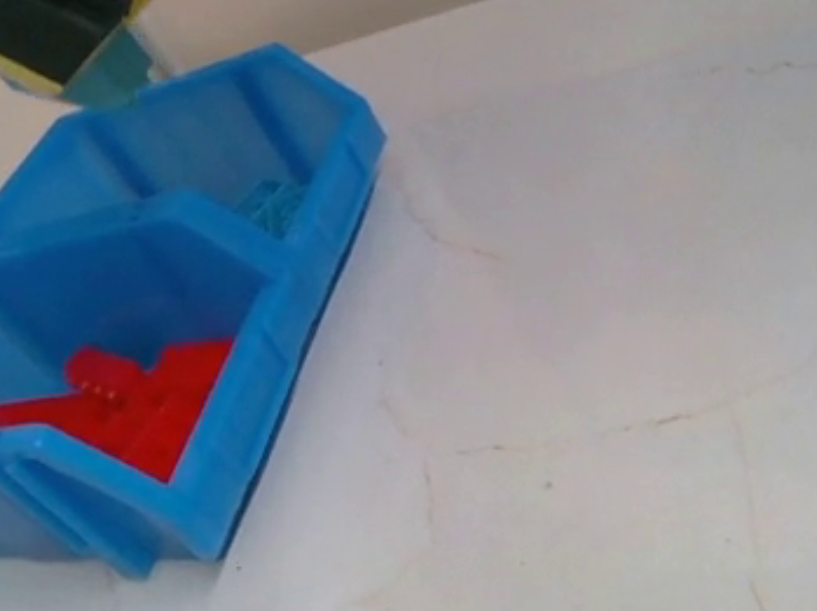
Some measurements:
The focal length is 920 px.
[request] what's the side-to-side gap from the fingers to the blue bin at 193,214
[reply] Best guess: 9.2 cm to the left.
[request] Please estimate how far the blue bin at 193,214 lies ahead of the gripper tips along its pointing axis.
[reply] About 36.5 cm.
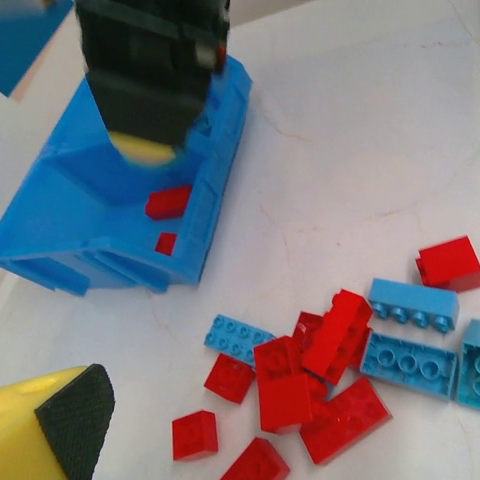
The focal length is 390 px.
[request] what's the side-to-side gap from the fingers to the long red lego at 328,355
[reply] Best guess: 2.1 cm to the right.
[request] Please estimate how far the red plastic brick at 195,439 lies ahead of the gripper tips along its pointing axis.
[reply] About 14.4 cm.
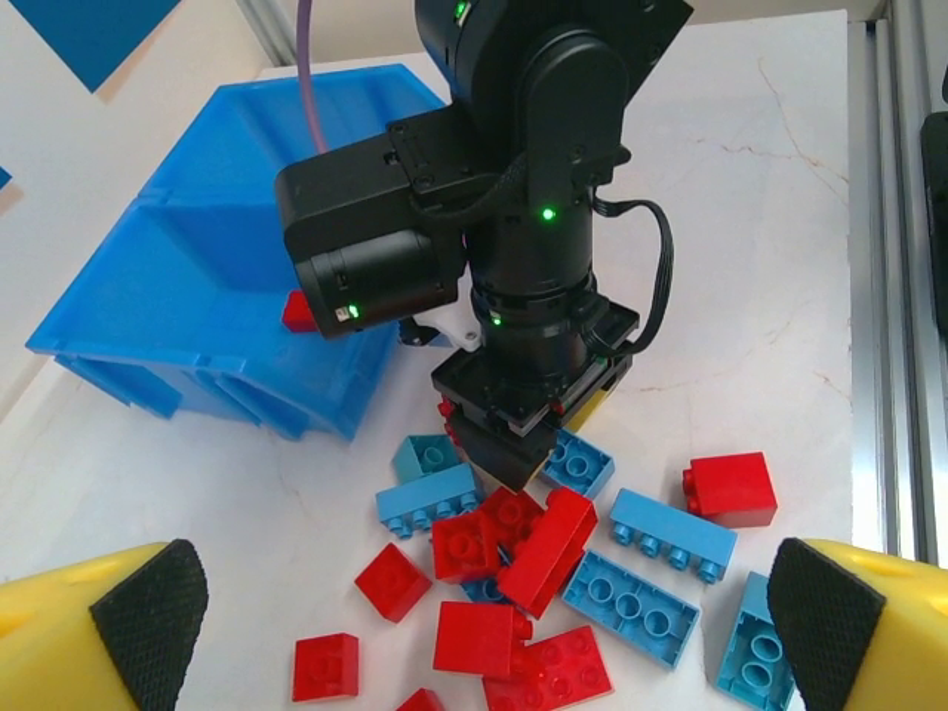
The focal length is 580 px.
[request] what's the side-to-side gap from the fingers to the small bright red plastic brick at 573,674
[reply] Best guess: 4.8 cm to the right.
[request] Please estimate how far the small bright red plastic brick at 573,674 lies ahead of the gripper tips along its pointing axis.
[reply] About 12.5 cm.
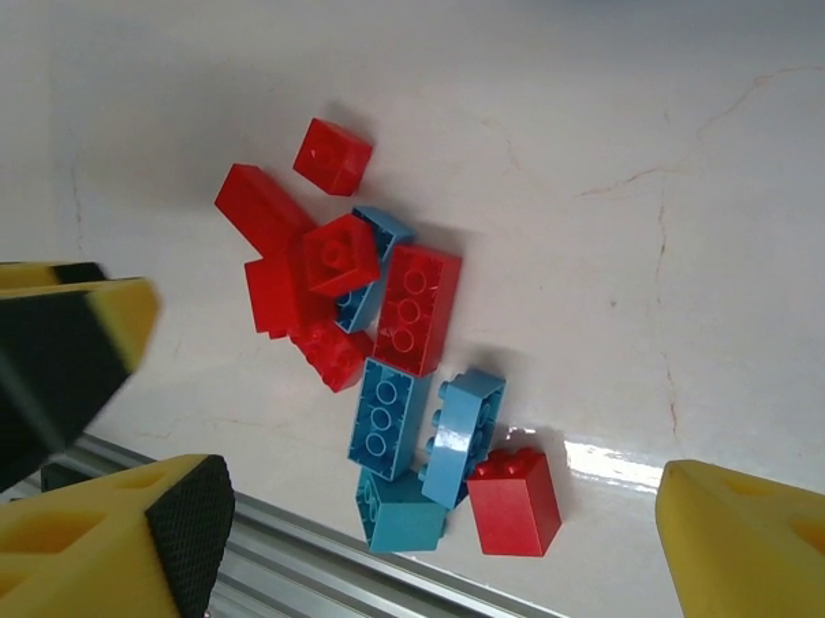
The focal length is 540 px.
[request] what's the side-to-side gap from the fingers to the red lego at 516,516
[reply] Best guess: 3.6 cm to the right.
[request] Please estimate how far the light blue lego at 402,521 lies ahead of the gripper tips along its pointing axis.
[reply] About 13.0 cm.
